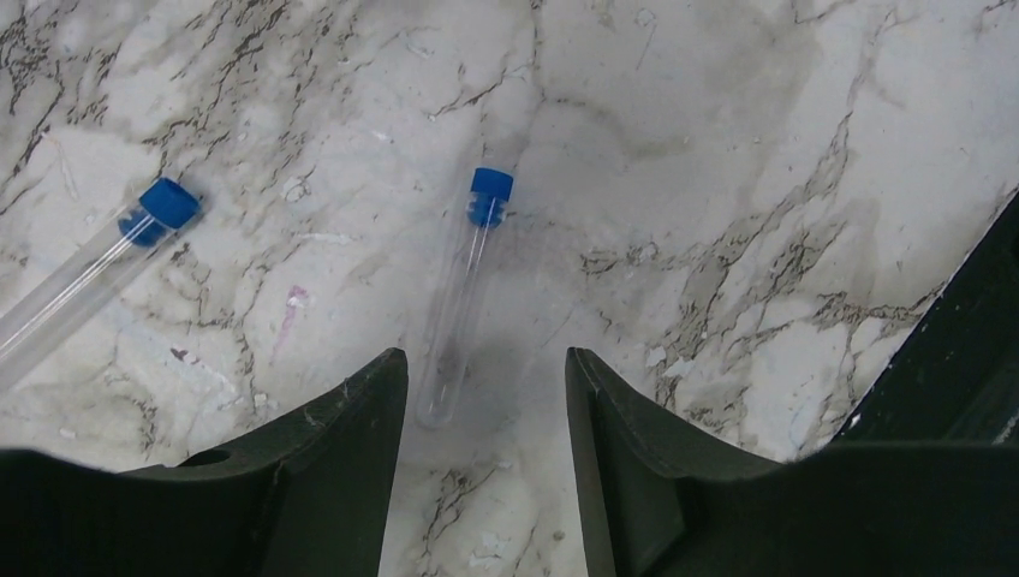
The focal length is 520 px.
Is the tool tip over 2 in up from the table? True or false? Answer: false
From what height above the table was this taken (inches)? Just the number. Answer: 6.8
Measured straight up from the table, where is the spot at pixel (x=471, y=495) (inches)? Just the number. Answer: 0.0
